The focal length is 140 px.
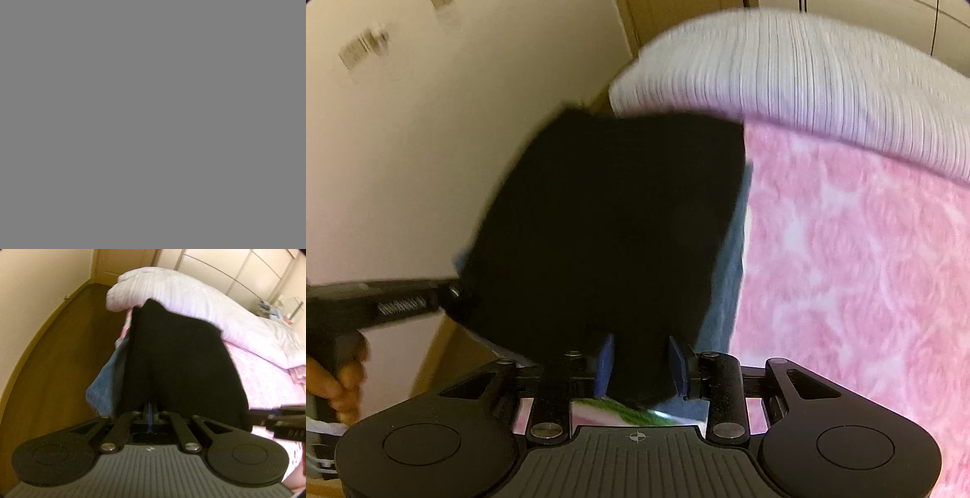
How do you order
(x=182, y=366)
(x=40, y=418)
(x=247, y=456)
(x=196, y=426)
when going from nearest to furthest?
(x=247, y=456), (x=196, y=426), (x=182, y=366), (x=40, y=418)

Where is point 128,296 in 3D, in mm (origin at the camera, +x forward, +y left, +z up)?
(579, 103, 343)

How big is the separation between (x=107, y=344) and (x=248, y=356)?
43.46 inches

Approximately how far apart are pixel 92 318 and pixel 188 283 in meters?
1.039

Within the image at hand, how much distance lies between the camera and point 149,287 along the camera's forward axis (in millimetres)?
589

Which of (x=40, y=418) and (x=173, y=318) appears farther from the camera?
(x=40, y=418)

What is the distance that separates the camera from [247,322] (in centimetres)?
78.8

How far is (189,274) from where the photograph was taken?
167.8 centimetres

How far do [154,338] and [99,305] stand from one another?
1608mm

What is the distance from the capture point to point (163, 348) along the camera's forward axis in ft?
0.644

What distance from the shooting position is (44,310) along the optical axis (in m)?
0.966

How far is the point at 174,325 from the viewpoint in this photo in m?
0.234

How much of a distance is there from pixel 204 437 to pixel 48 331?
1.512 meters

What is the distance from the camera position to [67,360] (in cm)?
100.1

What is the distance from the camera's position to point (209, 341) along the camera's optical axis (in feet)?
0.827

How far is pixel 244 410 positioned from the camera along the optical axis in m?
0.188

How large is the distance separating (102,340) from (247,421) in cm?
122.8

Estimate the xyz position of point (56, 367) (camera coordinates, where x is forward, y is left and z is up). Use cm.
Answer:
(93.9, 73.4, 3.2)

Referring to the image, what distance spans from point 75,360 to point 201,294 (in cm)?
101.1

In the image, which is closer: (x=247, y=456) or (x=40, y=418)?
(x=247, y=456)

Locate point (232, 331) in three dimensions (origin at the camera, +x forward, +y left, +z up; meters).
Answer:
(0.688, -0.464, 0.230)

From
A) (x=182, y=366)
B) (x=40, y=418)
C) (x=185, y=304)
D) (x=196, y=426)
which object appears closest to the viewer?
(x=196, y=426)

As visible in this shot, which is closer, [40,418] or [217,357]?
[217,357]
